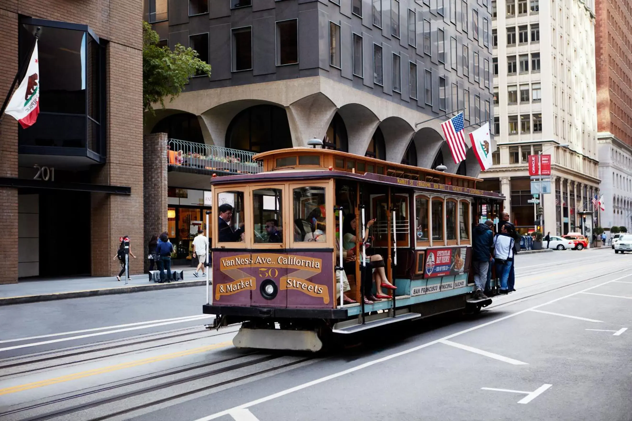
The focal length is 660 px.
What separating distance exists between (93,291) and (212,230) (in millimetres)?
10574

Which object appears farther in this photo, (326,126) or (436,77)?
(436,77)

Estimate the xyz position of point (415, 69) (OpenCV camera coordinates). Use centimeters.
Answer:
(638, -902, 4231)

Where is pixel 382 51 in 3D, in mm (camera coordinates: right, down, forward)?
(3852, -9182, 38125)

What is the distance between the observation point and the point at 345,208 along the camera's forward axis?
392 inches

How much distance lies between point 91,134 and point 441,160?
3236 centimetres

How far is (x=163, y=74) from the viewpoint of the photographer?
2931cm

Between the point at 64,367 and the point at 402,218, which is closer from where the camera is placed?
the point at 64,367

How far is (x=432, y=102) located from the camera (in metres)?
44.6

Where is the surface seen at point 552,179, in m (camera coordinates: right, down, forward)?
(26.36, -3.45, 73.94)

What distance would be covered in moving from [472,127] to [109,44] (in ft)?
109

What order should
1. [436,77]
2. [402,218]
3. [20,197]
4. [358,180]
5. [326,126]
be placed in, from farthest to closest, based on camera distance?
[436,77] → [326,126] → [20,197] → [402,218] → [358,180]

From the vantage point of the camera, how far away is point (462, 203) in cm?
1309

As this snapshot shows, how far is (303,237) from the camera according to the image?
9320 millimetres

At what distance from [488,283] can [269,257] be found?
6236 mm

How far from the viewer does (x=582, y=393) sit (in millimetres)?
7059

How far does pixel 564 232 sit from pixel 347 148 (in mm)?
50652

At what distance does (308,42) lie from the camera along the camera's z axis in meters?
32.4

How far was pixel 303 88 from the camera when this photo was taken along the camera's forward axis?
107 feet

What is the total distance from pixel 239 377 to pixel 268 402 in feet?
4.23

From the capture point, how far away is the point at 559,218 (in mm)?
76312

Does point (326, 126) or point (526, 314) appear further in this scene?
point (326, 126)

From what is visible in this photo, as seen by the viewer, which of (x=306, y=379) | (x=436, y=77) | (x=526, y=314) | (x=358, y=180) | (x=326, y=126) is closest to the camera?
(x=306, y=379)
